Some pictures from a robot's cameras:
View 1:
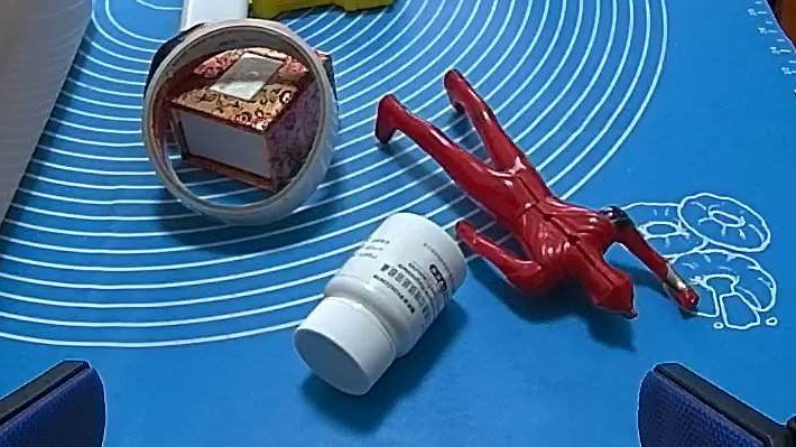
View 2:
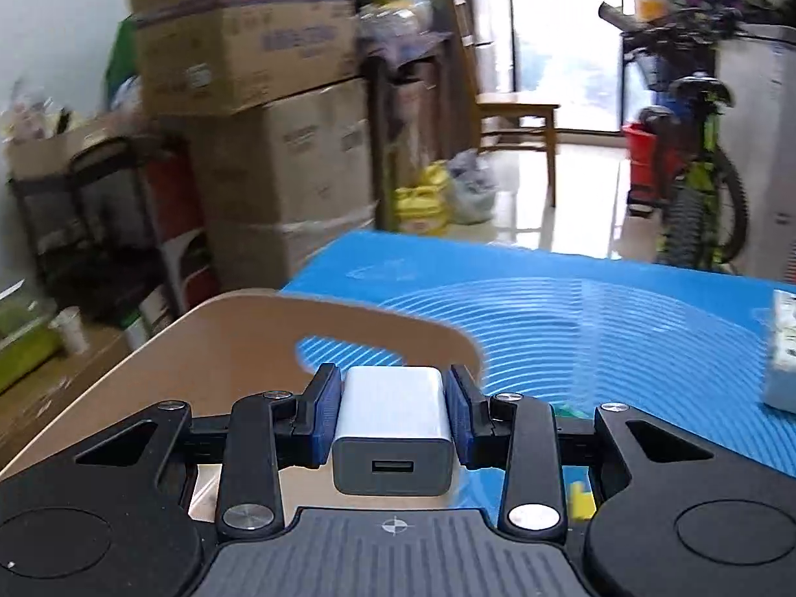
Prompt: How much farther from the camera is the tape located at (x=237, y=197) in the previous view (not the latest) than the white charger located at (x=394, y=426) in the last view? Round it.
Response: 26 centimetres

